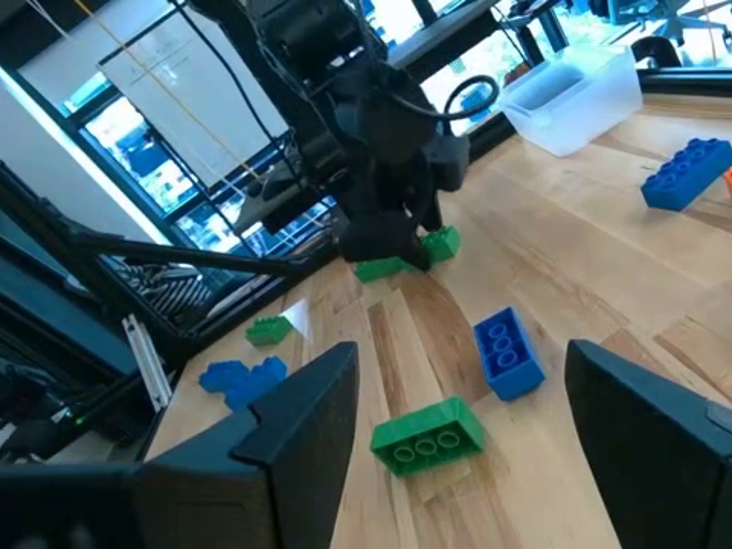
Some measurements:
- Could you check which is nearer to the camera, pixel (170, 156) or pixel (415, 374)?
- pixel (415, 374)
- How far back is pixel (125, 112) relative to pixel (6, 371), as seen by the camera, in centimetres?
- ~247.8 centimetres
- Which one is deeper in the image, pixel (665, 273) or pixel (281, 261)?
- pixel (281, 261)
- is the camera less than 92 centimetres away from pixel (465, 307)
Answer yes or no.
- yes
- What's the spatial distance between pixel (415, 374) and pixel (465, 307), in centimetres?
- ~7.7 centimetres
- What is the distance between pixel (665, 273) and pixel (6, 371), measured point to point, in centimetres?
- ~90.3 centimetres
